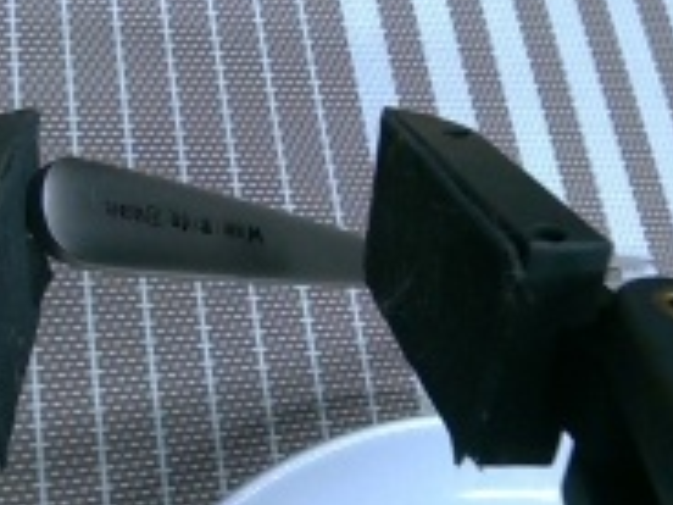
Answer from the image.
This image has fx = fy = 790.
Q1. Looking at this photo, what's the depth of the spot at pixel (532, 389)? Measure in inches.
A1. roughly 3.5 in

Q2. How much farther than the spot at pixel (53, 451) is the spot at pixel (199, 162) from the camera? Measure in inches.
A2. roughly 1.2 in

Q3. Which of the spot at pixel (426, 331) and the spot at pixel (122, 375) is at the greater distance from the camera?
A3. the spot at pixel (122, 375)

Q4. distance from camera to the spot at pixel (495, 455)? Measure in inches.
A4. roughly 3.6 in

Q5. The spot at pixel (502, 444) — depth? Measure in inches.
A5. roughly 3.6 in

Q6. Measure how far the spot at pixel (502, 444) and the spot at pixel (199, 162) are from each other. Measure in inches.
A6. roughly 4.6 in

